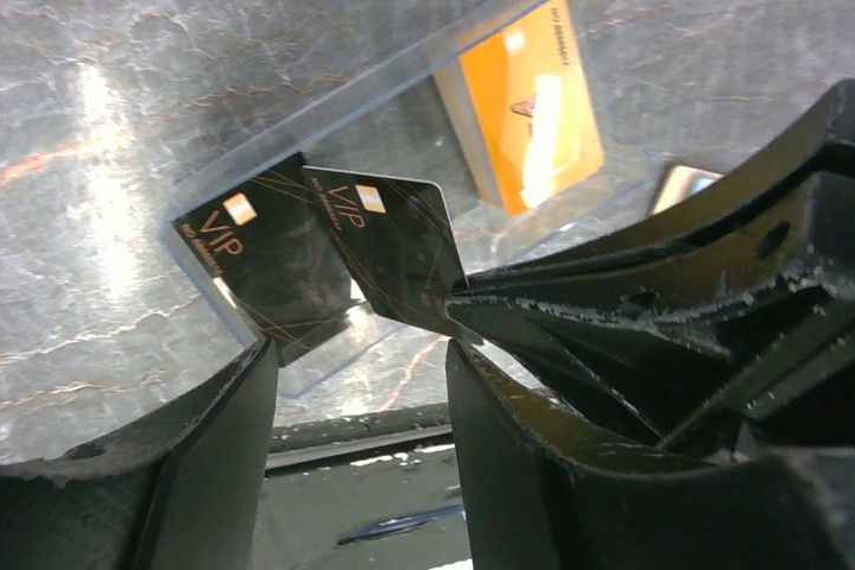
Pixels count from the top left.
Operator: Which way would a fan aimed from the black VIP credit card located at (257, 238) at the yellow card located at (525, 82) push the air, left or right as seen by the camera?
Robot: right
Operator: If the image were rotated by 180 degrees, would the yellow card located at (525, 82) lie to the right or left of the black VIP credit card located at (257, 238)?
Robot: left
